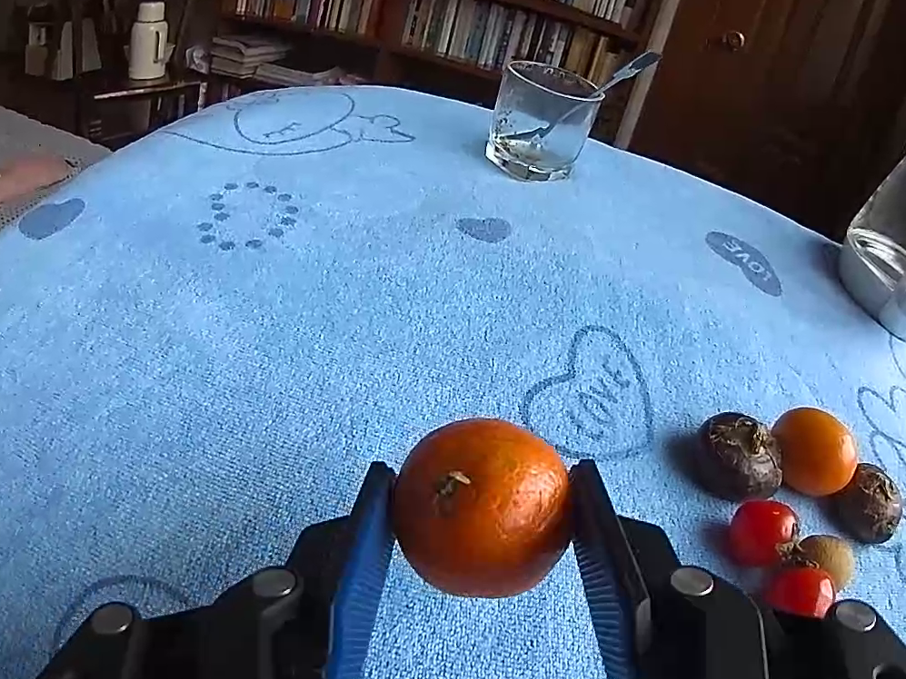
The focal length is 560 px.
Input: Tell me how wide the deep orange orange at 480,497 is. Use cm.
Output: approx. 3.5 cm
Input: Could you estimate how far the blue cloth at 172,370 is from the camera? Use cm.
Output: approx. 17.5 cm
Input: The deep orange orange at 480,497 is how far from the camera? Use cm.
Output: approx. 10.2 cm
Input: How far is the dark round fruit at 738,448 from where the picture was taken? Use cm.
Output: approx. 19.9 cm
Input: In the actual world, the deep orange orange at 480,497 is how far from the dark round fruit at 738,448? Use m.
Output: approx. 0.140 m
